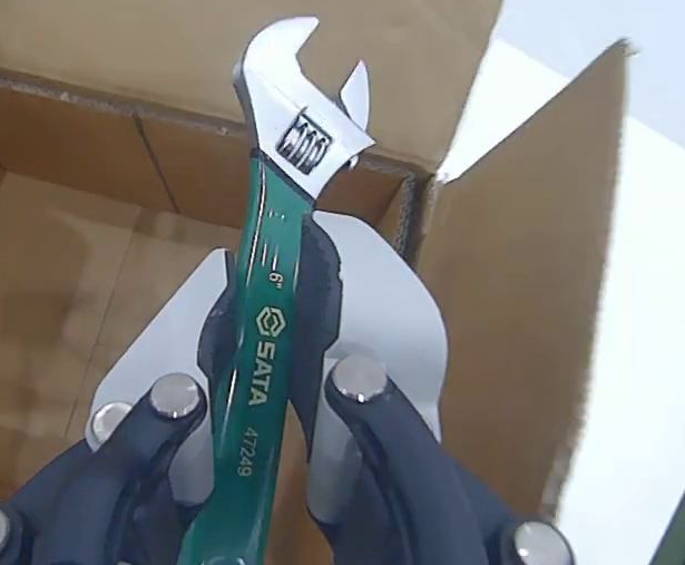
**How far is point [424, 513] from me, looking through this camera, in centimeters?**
7.2

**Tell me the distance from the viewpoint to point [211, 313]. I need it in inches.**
4.3

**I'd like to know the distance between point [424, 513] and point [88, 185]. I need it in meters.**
0.379

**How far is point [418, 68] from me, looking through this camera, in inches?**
8.5

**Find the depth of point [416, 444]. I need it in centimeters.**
8.2

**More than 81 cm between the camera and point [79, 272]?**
No

